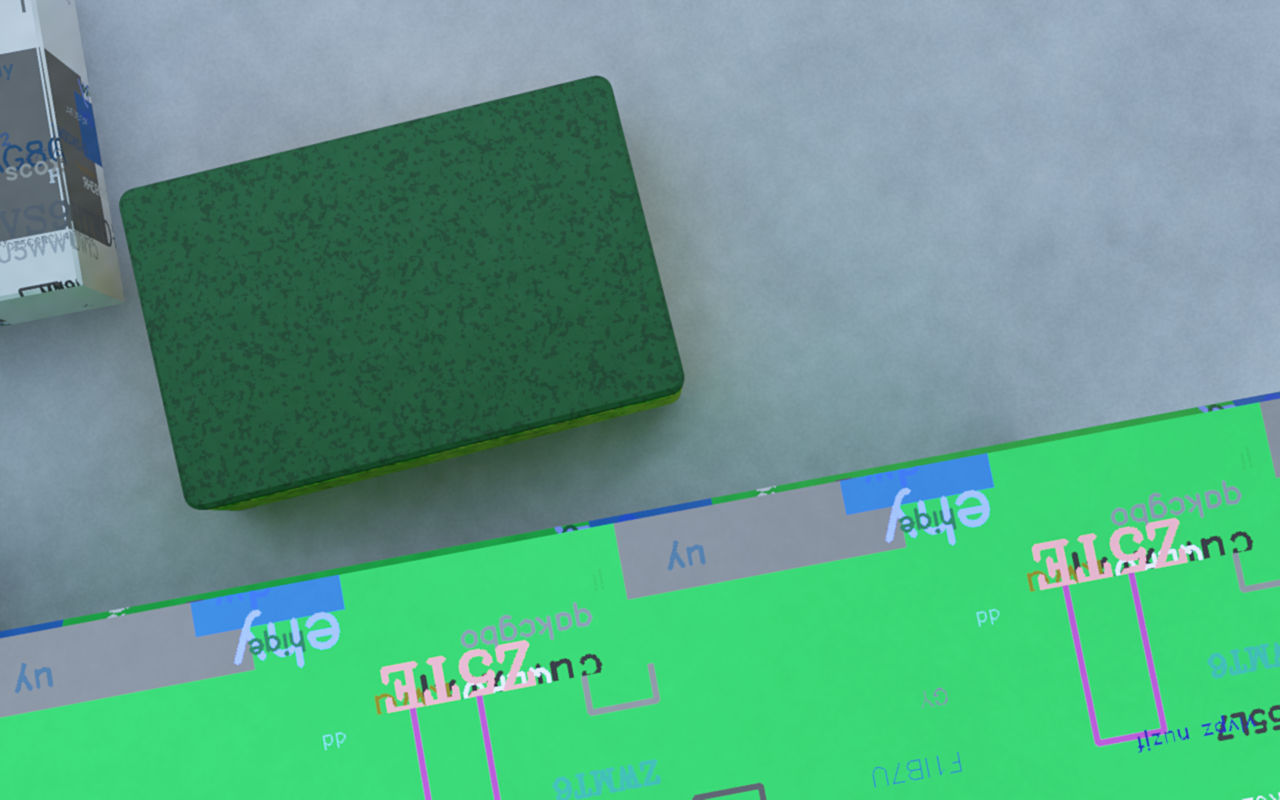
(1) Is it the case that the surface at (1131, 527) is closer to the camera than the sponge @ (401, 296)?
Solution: Yes
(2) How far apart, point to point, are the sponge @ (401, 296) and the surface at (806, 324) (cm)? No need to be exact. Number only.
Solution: 9
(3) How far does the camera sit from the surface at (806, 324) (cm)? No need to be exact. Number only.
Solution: 34
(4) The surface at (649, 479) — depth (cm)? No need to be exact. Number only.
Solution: 34
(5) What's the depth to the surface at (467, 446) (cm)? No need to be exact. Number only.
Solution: 31
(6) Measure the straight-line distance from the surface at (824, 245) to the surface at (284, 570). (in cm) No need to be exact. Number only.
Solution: 14
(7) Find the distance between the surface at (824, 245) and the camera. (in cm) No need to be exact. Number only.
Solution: 34
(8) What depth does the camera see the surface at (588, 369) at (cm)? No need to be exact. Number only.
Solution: 31
